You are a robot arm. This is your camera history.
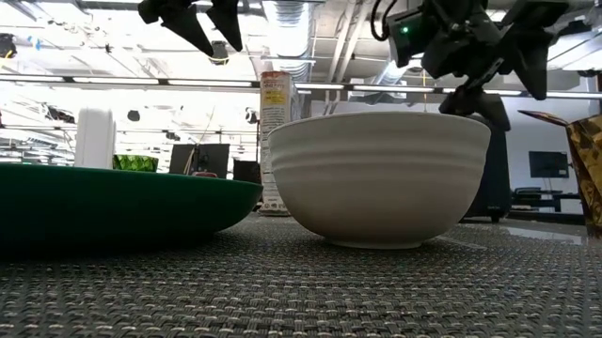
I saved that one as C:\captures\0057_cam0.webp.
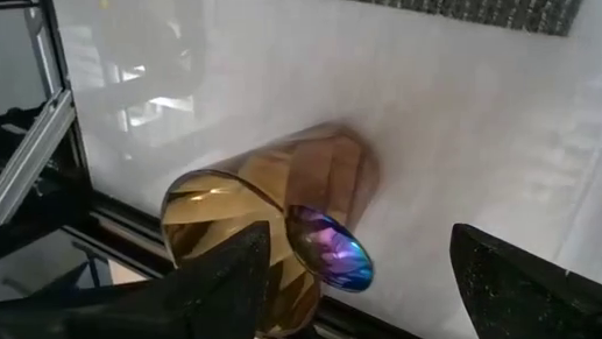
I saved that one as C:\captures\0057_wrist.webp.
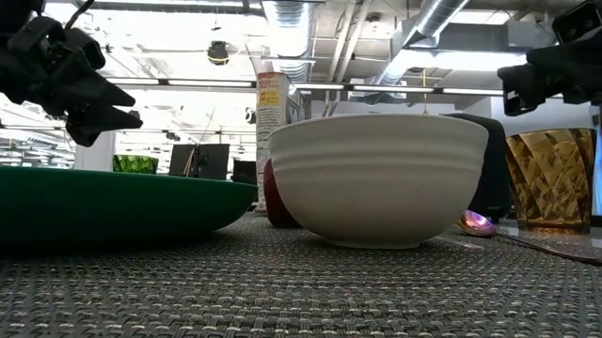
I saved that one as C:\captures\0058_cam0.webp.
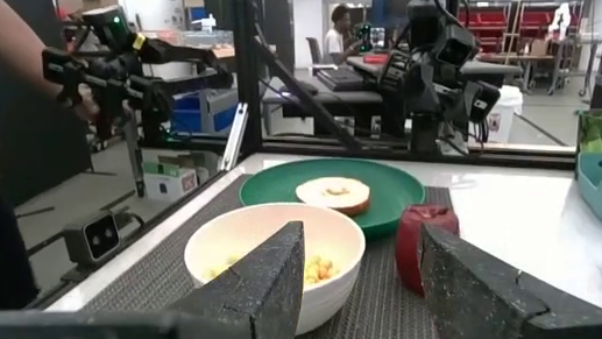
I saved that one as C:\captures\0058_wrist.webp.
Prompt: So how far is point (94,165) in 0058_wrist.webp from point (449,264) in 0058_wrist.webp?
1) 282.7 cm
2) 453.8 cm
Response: 2)

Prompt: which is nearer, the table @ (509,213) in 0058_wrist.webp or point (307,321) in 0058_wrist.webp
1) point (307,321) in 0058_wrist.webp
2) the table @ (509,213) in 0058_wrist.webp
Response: 1)

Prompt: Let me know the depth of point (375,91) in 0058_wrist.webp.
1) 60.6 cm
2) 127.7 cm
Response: 2)

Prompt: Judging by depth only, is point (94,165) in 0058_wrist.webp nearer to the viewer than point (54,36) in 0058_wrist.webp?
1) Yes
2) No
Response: 2)

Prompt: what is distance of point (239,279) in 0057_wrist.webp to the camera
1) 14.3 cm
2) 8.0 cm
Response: 2)

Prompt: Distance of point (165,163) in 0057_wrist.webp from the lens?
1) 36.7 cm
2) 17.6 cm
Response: 1)

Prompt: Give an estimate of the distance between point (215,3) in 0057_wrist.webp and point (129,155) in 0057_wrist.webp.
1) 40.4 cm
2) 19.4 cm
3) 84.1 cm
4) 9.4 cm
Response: 2)

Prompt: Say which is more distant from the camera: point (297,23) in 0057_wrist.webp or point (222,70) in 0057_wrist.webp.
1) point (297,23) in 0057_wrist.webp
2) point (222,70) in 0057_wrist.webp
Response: 2)

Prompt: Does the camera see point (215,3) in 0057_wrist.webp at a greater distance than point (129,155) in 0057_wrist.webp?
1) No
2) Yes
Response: 1)

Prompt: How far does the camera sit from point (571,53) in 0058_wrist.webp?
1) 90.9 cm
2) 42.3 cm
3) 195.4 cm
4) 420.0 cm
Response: 4)

